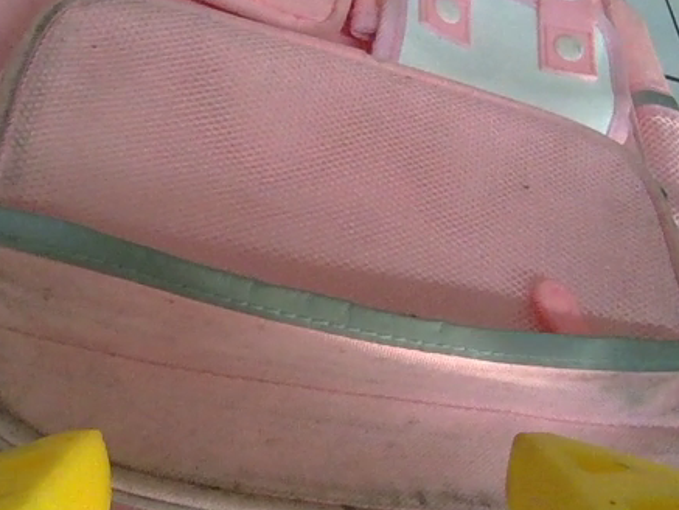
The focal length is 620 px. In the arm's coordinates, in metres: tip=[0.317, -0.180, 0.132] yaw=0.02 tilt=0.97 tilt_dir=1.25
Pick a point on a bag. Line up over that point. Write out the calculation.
Bag: at (271, 173)
Going straight down, the gripper lands at: (200, 479)
Error right in the picture ≈ 0.019 m
Error up in the picture ≈ 0.087 m
Picture right, in the arm's axes = (cos(yaw), sin(yaw)) = (cos(0.02), sin(0.02)) = (1.000, 0.020)
Picture up, in the arm's axes = (-sin(yaw), cos(yaw)) = (-0.020, 1.000)
Move = error right × picture right + error up × picture up = 0.019 × (1.000, 0.020) + 0.087 × (-0.020, 1.000) = (0.017, 0.087) m
Target = tip + move = (0.317, -0.180) + (0.017, 0.087) = (0.334, -0.093) m
Distance to move = √(0.017² + 0.087²) = 0.089 m
Already lined up (within 0.02 m)? 0.089 ≥ 0.02, so no
